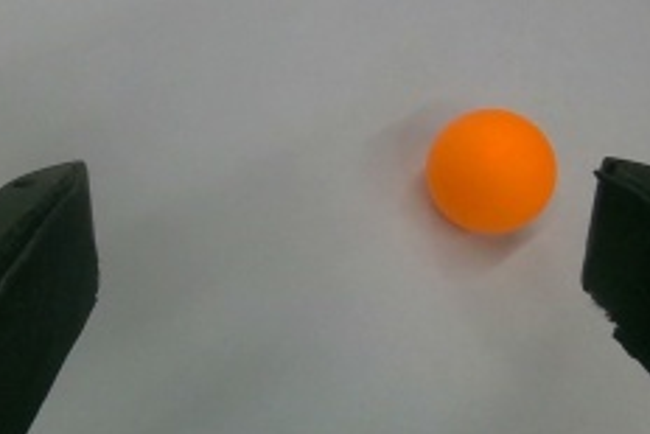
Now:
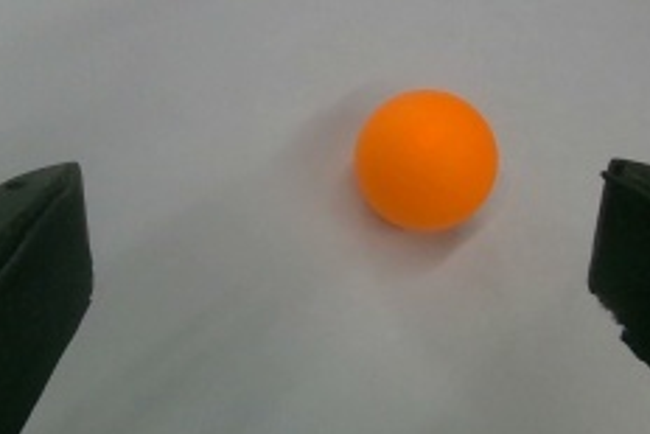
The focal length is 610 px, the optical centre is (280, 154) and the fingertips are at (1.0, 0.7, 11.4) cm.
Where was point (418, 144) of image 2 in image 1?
[488, 155]
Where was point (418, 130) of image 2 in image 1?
[485, 144]
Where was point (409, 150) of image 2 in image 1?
[479, 161]
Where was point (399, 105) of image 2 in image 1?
[468, 121]
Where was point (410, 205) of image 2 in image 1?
[477, 209]
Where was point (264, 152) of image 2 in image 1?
[341, 158]
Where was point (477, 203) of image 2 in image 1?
[537, 210]
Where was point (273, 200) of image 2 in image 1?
[349, 201]
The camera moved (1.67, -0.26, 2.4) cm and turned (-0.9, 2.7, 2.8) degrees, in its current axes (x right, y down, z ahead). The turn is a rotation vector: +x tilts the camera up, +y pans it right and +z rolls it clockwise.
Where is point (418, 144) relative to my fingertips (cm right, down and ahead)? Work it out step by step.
Match in image 1: (488, 155)
Lens distortion: small
Without the rotation = (488, 155) rotated by (0.9, -2.7, -2.8) degrees = (456, 136)
Parallax in x = 456 − 418 = 38 px
Pixels from centre = 456 − 280 = 176 px
Depth = (focal length × move right − pixels from centre × move ahead) / parallax = (610 × 1.67 − 176 × 2.4) / 38 = (1018.7 − 422.4) / 38 = 596.3 / 38 = 15.7 cm
Right of the camera = (x − centre x) × depth / focal length = (418 − 280) × 15.7 / 610 = 3.6 cm
Down from the camera = (y − centre y) × depth / focal length = (144 − 154) × 15.7 / 610 = -0.3 cm
Offset = (right, down, depth) − fingertips = (3.6, -0.3, 15.7) − (1.0, 0.7, 11.4) = (2.6, -1.0, 4.3) cm
Between the fingers? no
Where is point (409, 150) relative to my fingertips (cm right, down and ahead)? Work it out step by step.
Match in image 1: (479, 161)
Lens distortion: small
Without the rotation = (479, 161) rotated by (0.9, -2.7, -2.8) degrees = (448, 142)
Parallax in x = 448 − 409 = 39 px
Pixels from centre = 448 − 280 = 168 px
Depth = (focal length × move right − pixels from centre × move ahead) / parallax = (610 × 1.67 − 168 × 2.4) / 39 = (1018.7 − 403.2) / 39 = 615.5 / 39 = 15.8 cm
Right of the camera = (x − centre x) × depth / focal length = (409 − 280) × 15.8 / 610 = 3.3 cm
Down from the camera = (y − centre y) × depth / focal length = (150 − 154) × 15.8 / 610 = -0.1 cm
Offset = (right, down, depth) − fingertips = (3.3, -0.1, 15.8) − (1.0, 0.7, 11.4) = (2.3, -0.8, 4.4) cm
Between the fingers? no
